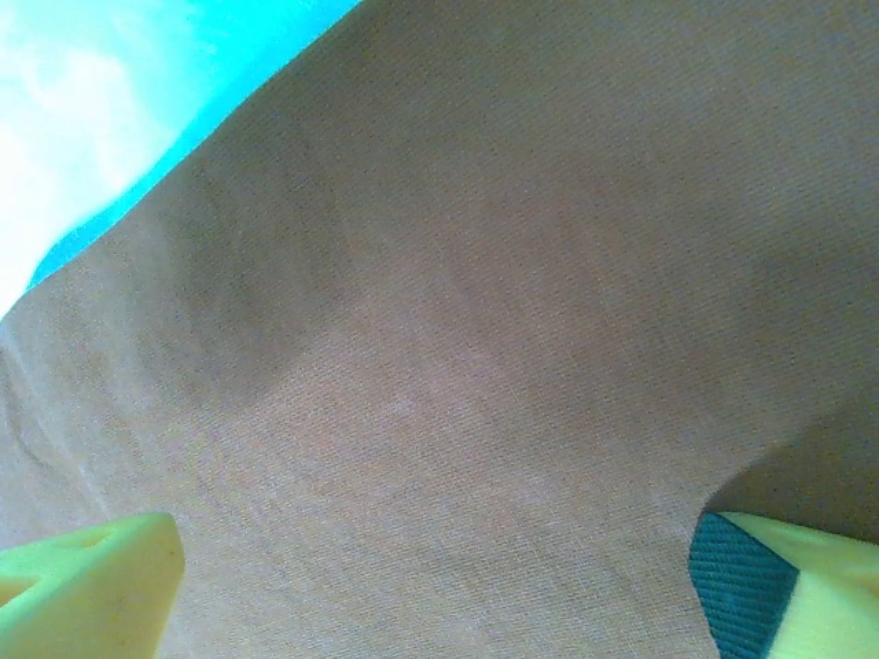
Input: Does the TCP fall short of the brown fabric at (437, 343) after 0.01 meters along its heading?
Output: Yes.
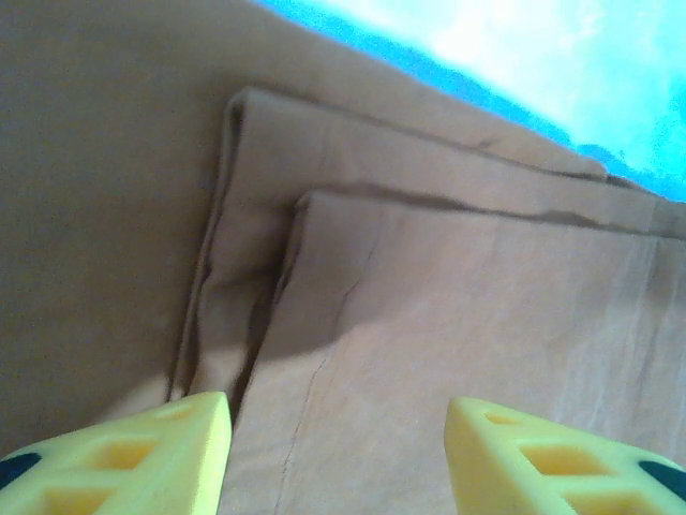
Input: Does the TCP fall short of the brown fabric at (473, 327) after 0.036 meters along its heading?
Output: Yes.
